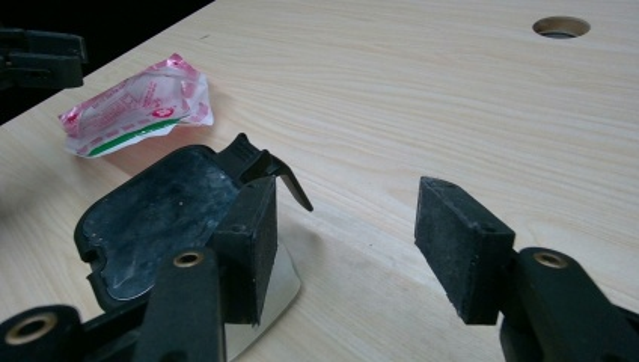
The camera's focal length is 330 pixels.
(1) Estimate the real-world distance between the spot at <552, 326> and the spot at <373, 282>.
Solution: I'd say 5.9 in.
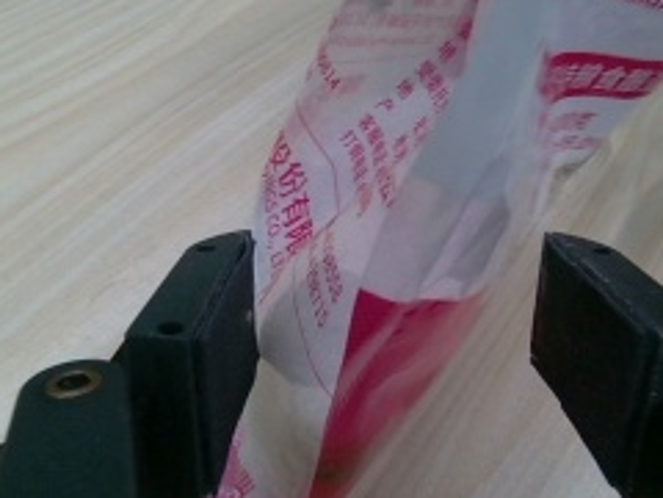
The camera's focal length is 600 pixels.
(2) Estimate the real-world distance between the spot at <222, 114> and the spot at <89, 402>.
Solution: I'd say 7.0 in.
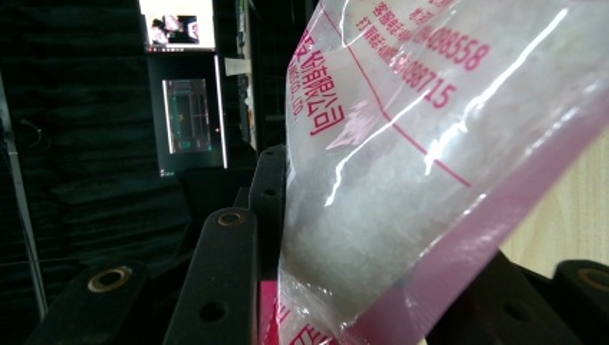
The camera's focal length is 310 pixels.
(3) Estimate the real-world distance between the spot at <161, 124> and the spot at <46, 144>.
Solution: I'd say 33.9 in.
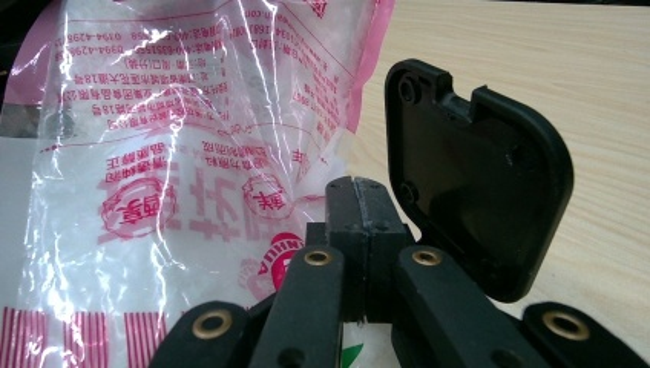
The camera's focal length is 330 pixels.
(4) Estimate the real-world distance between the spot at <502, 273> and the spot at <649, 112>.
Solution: I'd say 10.6 in.
